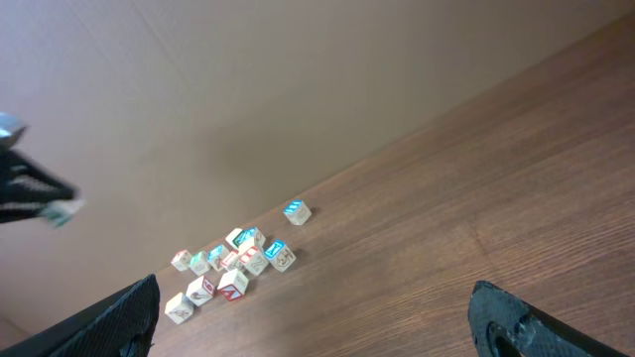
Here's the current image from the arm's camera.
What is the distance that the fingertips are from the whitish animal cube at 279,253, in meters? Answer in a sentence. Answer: From the fingertips, the distance to the whitish animal cube at 279,253 comes to 0.375 m.
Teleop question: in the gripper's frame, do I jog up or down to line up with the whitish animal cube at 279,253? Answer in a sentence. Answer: To aim directly at the whitish animal cube at 279,253, the end effector must shift, in its own frame, down.
